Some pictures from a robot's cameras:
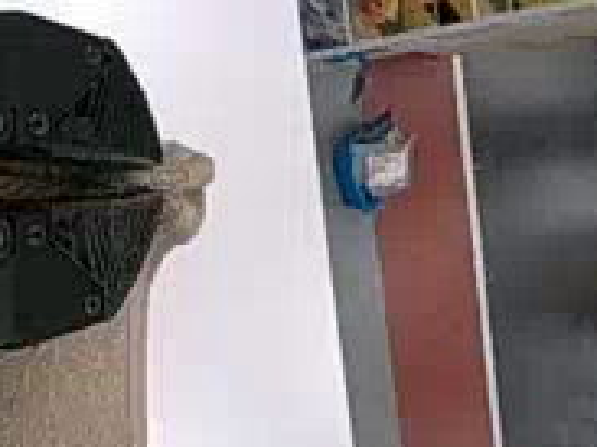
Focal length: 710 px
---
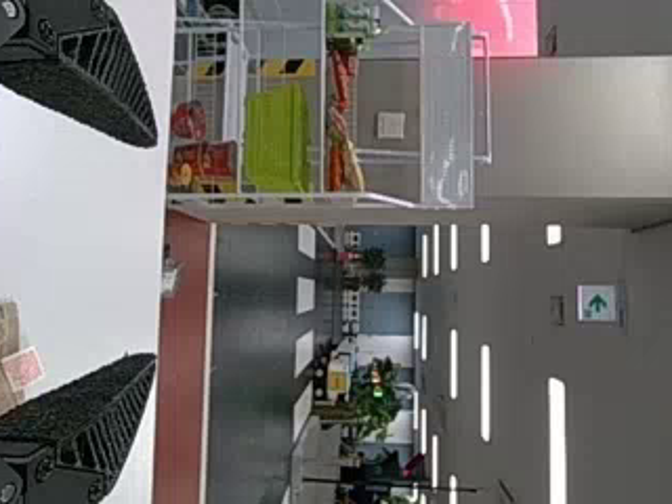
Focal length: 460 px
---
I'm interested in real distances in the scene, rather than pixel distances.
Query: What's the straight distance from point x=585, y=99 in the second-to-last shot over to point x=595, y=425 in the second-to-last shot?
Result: Measured in 3D, the distance from point x=585, y=99 in the second-to-last shot to point x=595, y=425 in the second-to-last shot is 2.45 metres.
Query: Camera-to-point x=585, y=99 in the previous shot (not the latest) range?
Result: The scene depth at point x=585, y=99 in the previous shot (not the latest) is 5.28 metres.
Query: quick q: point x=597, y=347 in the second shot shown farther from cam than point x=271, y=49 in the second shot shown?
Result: yes
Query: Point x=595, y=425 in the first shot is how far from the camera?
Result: The range from the camera to point x=595, y=425 in the first shot is 4.79 metres.
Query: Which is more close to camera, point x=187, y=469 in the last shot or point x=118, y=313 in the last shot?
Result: Of point x=187, y=469 in the last shot and point x=118, y=313 in the last shot, the camera is closer to point x=118, y=313 in the last shot.
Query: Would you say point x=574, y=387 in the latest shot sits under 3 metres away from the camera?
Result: no
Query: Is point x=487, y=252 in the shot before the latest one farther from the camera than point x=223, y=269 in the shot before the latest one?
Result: yes
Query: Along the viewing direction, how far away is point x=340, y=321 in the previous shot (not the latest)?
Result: Seen from the camera, point x=340, y=321 in the previous shot (not the latest) lies at a depth of 2.06 metres.
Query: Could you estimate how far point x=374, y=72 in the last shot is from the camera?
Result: Relative to the camera, point x=374, y=72 in the last shot sits at a depth of 2.21 metres.
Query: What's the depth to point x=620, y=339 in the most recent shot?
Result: The distance from the camera to point x=620, y=339 in the most recent shot is 2.93 metres.
